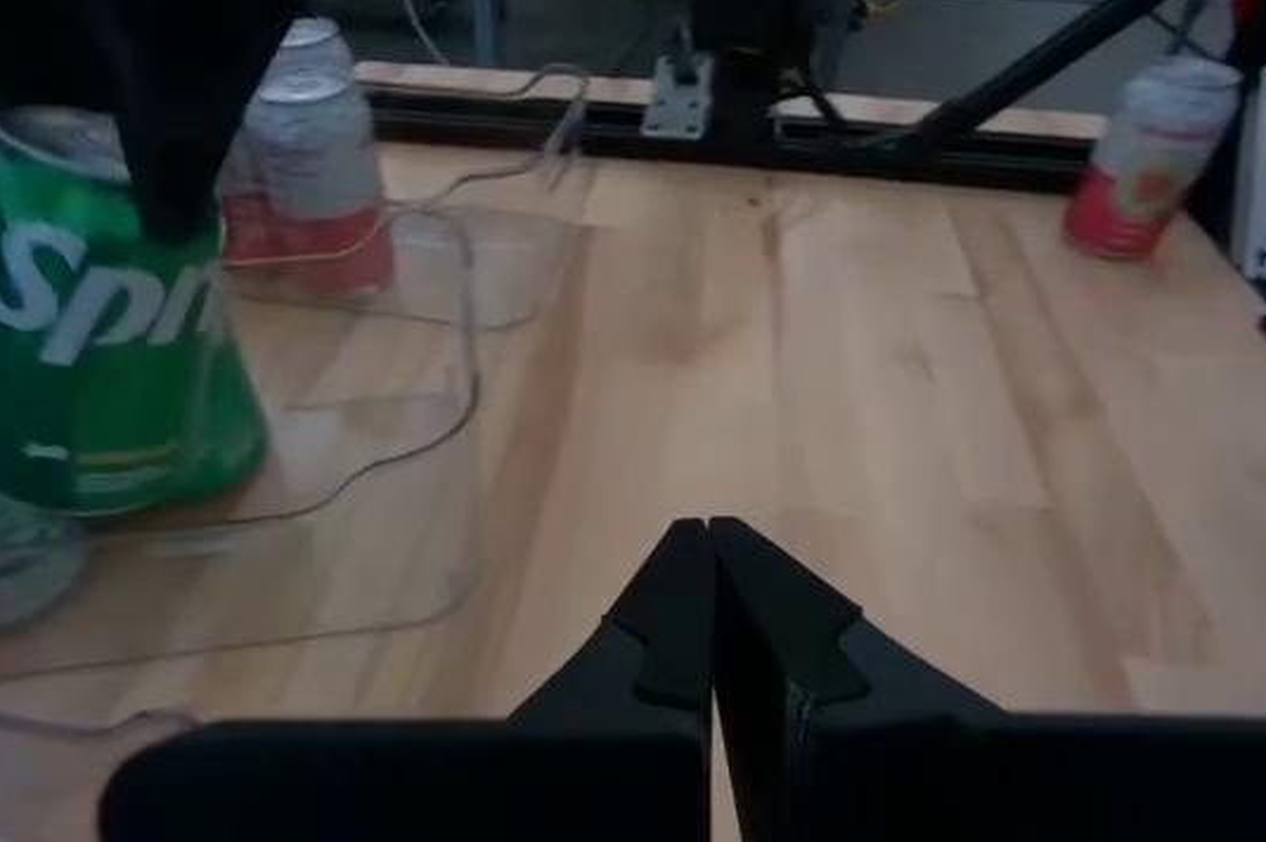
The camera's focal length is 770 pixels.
[request] What is the maximum extent of the red soda can located at (306, 112) in cm? Round it.
[reply] 13 centimetres
[request] Before I do anything, I need to know how wide the red soda can located at (306, 112) is. Use cm. Round it.
[reply] 6 centimetres
